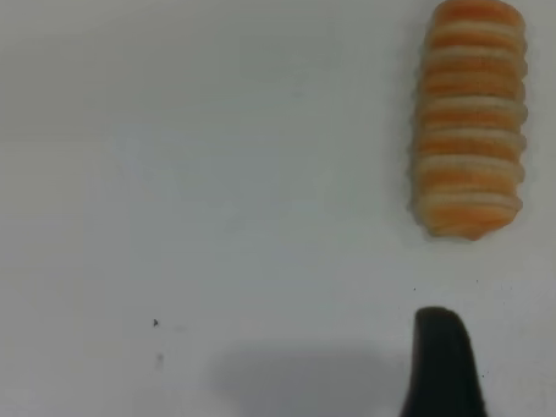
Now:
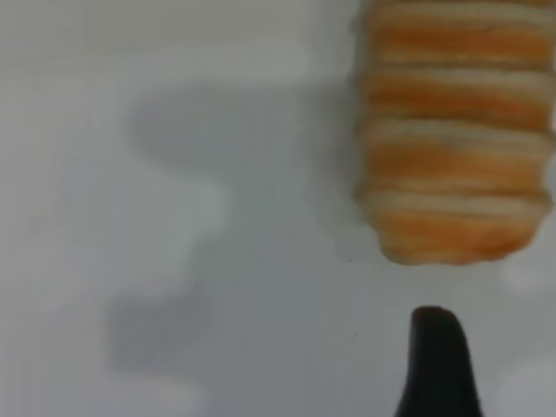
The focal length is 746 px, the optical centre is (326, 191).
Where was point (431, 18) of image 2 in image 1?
[450, 106]
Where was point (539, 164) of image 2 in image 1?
[511, 178]
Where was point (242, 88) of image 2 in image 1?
[349, 152]
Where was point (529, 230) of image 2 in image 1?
[508, 213]
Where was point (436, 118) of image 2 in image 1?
[454, 154]
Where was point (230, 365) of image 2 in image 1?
[341, 304]
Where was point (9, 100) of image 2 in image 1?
[225, 159]
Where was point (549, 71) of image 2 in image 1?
[514, 132]
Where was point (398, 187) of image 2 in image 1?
[435, 191]
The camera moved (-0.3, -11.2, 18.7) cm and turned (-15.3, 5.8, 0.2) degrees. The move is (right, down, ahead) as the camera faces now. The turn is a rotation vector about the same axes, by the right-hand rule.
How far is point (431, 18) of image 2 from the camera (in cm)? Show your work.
Match in image 1: (450, 106)
Lens distortion: small
Corrected for the turn = (450, 106) rotated by (15.3, -5.8, -0.2) degrees = (378, -105)
Disparity in y = -105 − 18 = -123 px
Pixels from centre = -105 − 191 = -296 px
Depth = (focal length × move down − pixels from centre × move ahead) ÷ disparity = (746 × (-11.2) − (-296) × 18.7) ÷ (-123) = (-8355.2 − (-5535.2)) ÷ (-123) = -2820 ÷ (-123) = 22.9 cm
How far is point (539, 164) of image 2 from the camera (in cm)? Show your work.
Match in image 1: (511, 178)
Lens distortion: small
Corrected for the turn = (511, 178) rotated by (15.3, -5.8, -0.2) degrees = (438, -25)
Disparity in y = -25 − 164 = -189 px
Pixels from centre = -25 − 191 = -216 px
Depth = (focal length × move down − pixels from centre × move ahead) ÷ disparity = (746 × (-11.2) − (-216) × 18.7) ÷ (-189) = (-8355.2 − (-4039.2)) ÷ (-189) = -4316 ÷ (-189) = 22.8 cm
